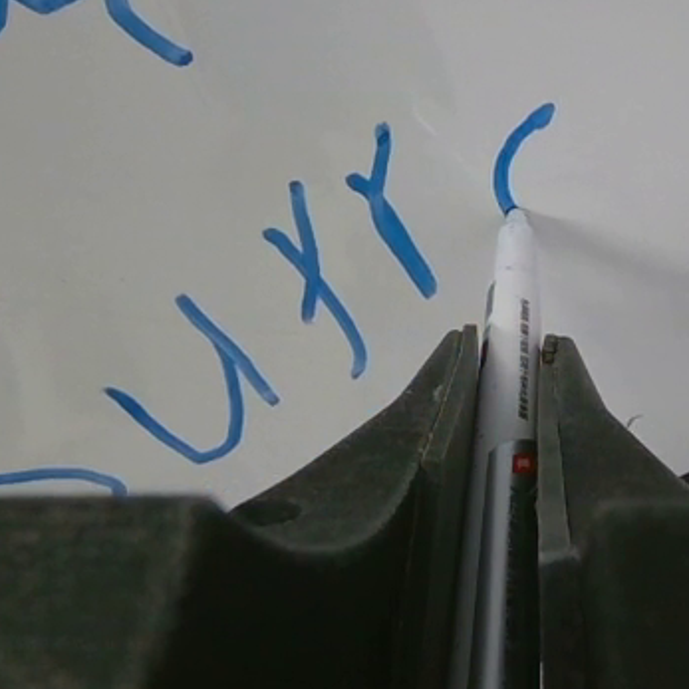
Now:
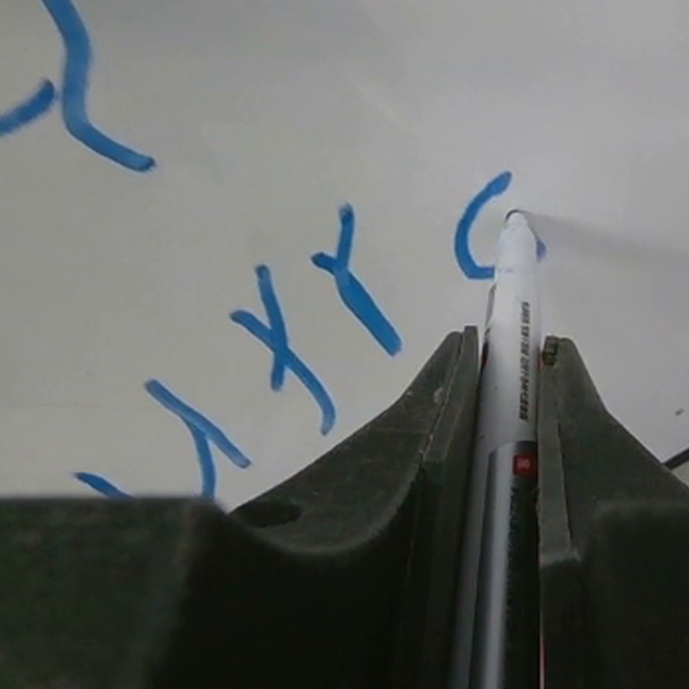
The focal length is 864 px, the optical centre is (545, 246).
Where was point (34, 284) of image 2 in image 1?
[79, 175]
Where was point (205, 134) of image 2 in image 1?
[245, 23]
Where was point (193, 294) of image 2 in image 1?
[234, 198]
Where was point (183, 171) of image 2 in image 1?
[220, 70]
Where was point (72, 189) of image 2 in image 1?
[115, 74]
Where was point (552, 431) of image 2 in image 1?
on the gripper
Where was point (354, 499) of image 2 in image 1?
on the gripper
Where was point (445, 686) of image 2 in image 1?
on the gripper
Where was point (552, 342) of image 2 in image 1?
on the gripper
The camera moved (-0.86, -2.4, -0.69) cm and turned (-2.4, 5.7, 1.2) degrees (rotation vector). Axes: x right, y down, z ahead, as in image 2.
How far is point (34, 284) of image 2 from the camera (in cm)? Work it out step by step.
Same point in image 1: (79, 175)
Lens distortion: small
With the camera's turn undone = (79, 175) rotated by (2.4, -5.7, -1.2) degrees = (-43, 144)
Shift in y = 144 − 284 = -140 px
Pixels from centre = 144 − 246 = -102 px
Depth = (focal length × move down − pixels from centre × move ahead) / shift = (864 × (-2.4) − (-102) × (-0.69)) / (-140) = (-2073.6 − 70.38) / (-140) = -2143.98 / (-140) = 15.3 cm
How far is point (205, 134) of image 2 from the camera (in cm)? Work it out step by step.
Same point in image 1: (245, 23)
Lens distortion: small
With the camera's turn undone = (245, 23) rotated by (2.4, -5.7, -1.2) degrees = (135, -19)
Shift in y = -19 − 134 = -153 px
Pixels from centre = -19 − 246 = -265 px
Depth = (focal length × move down − pixels from centre × move ahead) / shift = (864 × (-2.4) − (-265) × (-0.69)) / (-153) = (-2073.6 − 182.85) / (-153) = -2256.45 / (-153) = 14.7 cm
